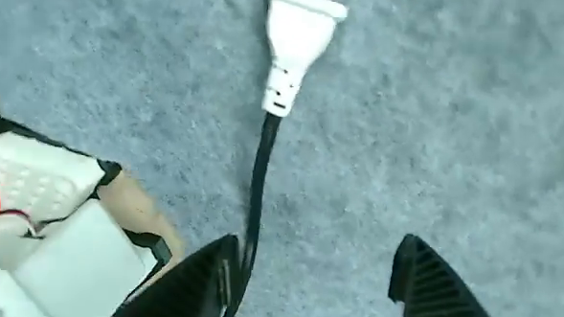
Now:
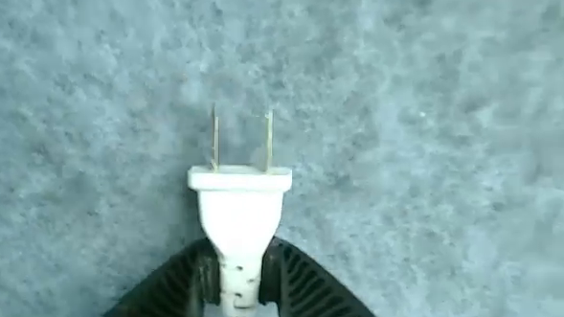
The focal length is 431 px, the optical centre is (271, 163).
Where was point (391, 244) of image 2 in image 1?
[361, 125]
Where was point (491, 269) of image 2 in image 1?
[442, 166]
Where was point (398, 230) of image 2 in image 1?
[369, 113]
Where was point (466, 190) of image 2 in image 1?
[430, 88]
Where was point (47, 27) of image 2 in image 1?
out of view
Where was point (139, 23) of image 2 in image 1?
out of view
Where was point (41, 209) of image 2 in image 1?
[107, 40]
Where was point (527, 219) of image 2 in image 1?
[479, 126]
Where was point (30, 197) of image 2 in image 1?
[100, 29]
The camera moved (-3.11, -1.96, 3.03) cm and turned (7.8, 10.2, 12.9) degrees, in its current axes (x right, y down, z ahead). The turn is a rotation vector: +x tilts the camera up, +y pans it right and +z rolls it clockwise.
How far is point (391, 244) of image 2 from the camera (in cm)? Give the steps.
Same point in image 1: (361, 125)
Lens distortion: small
With the camera's turn undone = (361, 125) rotated by (-7.8, -10.2, -12.9) degrees = (279, 173)
Disparity in x = 279 − 391 = -112 px
Pixels from centre = 279 − 271 = 8 px
Depth = (focal length × move right − pixels from centre × move ahead) / disparity = (431 × (-3.11) − 8 × 3.03) / (-112) = (-1340.41 − 24.24) / (-112) = -1364.65 / (-112) = 12.2 cm
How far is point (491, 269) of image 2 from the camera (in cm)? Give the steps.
Same point in image 1: (442, 166)
Lens distortion: small
With the camera's turn undone = (442, 166) rotated by (-7.8, -10.2, -12.9) degrees = (362, 195)
Disparity in x = 362 − 491 = -129 px
Pixels from centre = 362 − 271 = 91 px
Depth = (focal length × move right − pixels from centre × move ahead) / disparity = (431 × (-3.11) − 91 × 3.03) / (-129) = (-1340.41 − 275.73) / (-129) = -1616.14 / (-129) = 12.5 cm
